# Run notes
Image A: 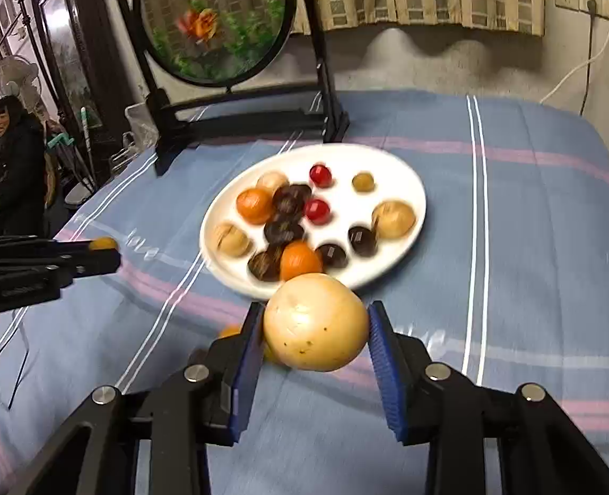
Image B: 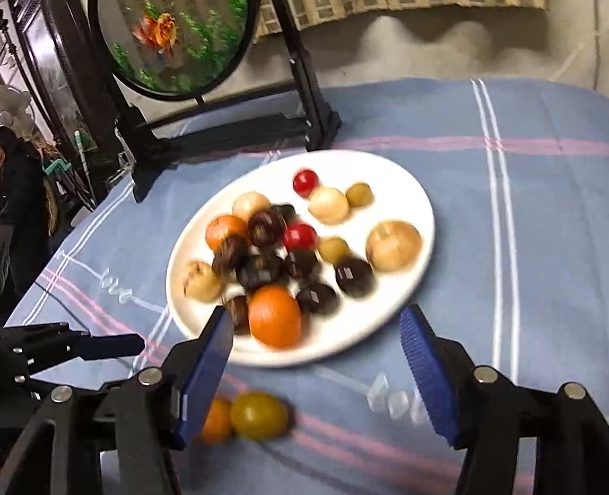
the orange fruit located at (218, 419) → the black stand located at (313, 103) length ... 14.3 inches
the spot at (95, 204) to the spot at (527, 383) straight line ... 79.4 inches
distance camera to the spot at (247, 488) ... 7.0 inches
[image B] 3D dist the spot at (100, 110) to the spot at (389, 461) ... 68.4 inches
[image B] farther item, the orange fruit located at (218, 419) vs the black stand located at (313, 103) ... The black stand
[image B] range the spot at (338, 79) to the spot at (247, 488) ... 44.0 inches
